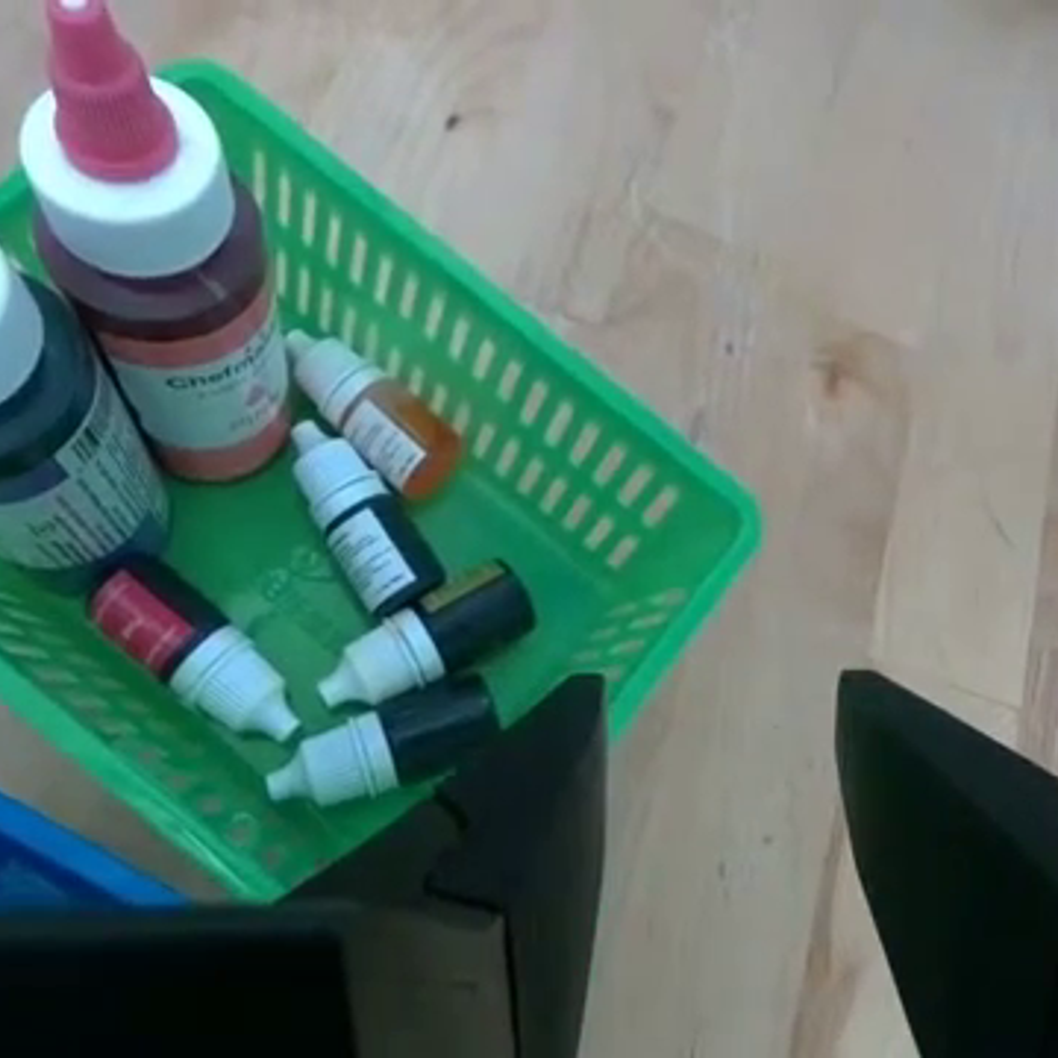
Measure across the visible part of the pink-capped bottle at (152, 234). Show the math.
Physical span ≈ 3.2 cm
Edge pixels: (57, 286), (241, 187)
Span in the image = sqrt((241 - 57)^2 + (286 - 187)^2) = 209 px
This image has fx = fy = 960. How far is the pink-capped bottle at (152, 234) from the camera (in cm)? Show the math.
Distance from the camera = focal length * physical span / span in the image = 960 * 3.2 / 209 = 14.7 cm
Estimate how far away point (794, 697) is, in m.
0.24
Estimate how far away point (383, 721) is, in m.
0.20
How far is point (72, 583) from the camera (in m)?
0.19
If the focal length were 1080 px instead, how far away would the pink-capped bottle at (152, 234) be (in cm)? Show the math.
Distance from the camera = focal length * physical span / span in the image = 1080 * 3.2 / 209 = 16.5 cm
